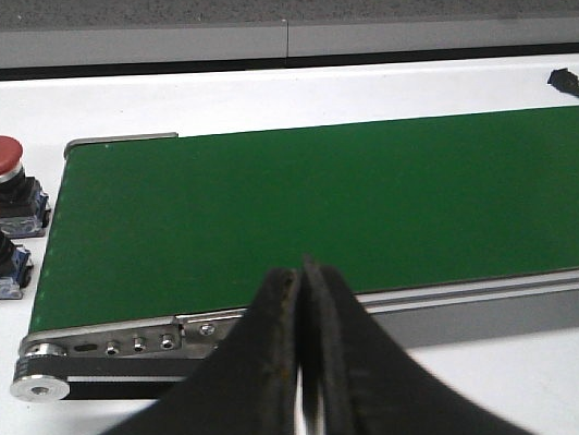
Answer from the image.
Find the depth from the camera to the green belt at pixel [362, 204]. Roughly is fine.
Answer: The camera is separated from the green belt at pixel [362, 204] by 14 in.
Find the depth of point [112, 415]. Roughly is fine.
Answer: The camera is separated from point [112, 415] by 13 in.
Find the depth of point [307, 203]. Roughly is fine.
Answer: The camera is separated from point [307, 203] by 14 in.
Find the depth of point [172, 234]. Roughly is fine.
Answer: The camera is separated from point [172, 234] by 13 in.
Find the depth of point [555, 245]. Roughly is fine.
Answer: The camera is separated from point [555, 245] by 13 in.
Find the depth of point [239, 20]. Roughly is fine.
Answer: The camera is separated from point [239, 20] by 21 in.
